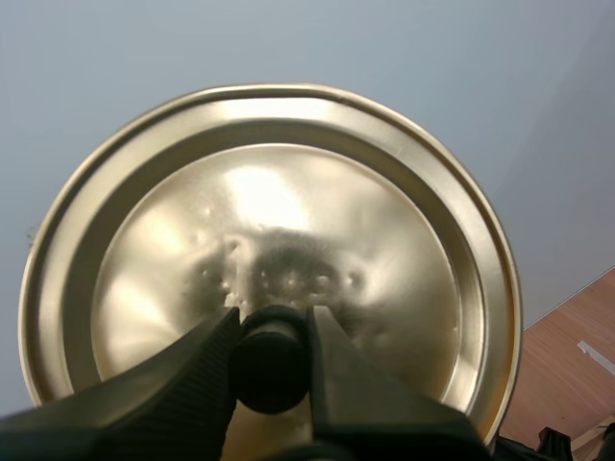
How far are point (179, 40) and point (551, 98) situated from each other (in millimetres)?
346

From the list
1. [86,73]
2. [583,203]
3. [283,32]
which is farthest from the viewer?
[583,203]

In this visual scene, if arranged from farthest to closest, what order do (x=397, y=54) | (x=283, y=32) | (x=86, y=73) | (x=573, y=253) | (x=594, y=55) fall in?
(x=573, y=253) > (x=594, y=55) > (x=397, y=54) > (x=283, y=32) > (x=86, y=73)

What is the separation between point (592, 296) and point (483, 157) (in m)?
0.37

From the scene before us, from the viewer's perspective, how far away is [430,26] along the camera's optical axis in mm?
291

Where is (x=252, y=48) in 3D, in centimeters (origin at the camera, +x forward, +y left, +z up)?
(25.8, 4.3, 12.6)

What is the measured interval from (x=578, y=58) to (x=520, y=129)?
0.08 m

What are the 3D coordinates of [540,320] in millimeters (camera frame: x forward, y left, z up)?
(580, -355, -143)

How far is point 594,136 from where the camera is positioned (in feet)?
1.37

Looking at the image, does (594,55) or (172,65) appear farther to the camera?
(594,55)

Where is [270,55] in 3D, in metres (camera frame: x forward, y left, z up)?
(0.264, 0.031, 0.124)

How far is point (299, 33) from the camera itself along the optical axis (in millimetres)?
263

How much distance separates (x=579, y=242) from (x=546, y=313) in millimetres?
132

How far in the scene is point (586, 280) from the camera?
0.58 metres

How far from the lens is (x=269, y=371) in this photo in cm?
10.8

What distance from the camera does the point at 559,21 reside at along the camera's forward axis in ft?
1.08

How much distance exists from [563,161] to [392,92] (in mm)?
249

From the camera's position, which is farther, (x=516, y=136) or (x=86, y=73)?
(x=516, y=136)

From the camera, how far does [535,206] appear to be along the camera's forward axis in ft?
1.45

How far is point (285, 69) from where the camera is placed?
271mm

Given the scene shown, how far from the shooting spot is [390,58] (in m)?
0.29

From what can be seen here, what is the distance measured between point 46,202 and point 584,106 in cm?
50.2

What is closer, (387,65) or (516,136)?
(387,65)
